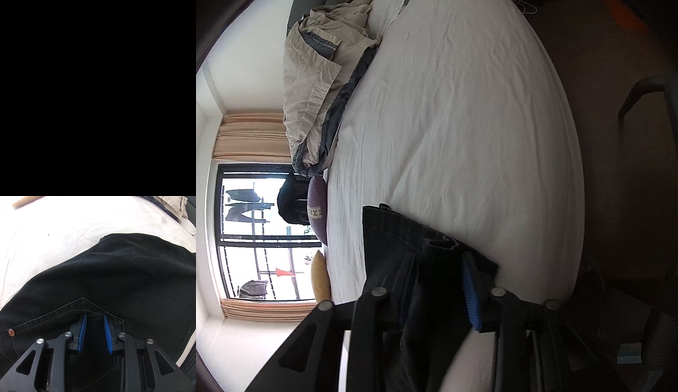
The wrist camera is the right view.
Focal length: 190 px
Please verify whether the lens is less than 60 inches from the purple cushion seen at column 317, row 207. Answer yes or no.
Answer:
Yes.
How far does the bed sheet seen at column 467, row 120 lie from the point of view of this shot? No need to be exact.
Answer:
13 centimeters.
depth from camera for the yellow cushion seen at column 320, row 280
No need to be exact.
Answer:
97 centimeters.
